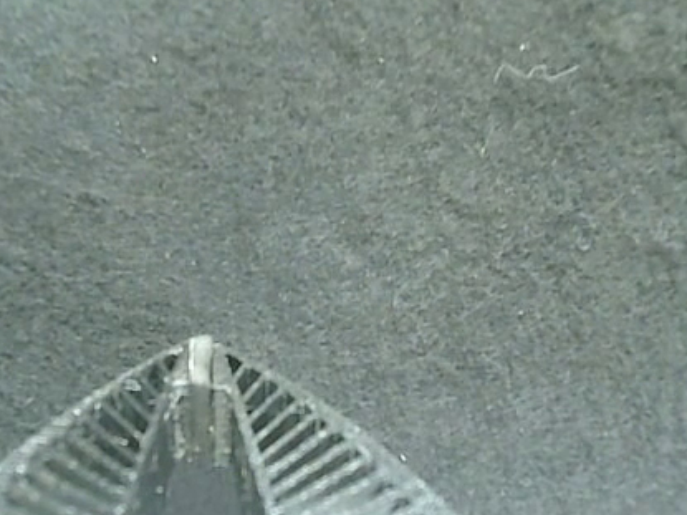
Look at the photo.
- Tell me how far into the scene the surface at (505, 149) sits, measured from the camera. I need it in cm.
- Somewhere near 13.6 cm.
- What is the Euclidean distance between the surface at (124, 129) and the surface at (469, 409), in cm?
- roughly 7.7 cm
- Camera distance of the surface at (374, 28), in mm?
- Maybe 133 mm.
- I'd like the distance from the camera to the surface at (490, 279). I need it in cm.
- Depth: 13.5 cm.
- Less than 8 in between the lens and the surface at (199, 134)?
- yes
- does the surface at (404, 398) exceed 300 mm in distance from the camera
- no
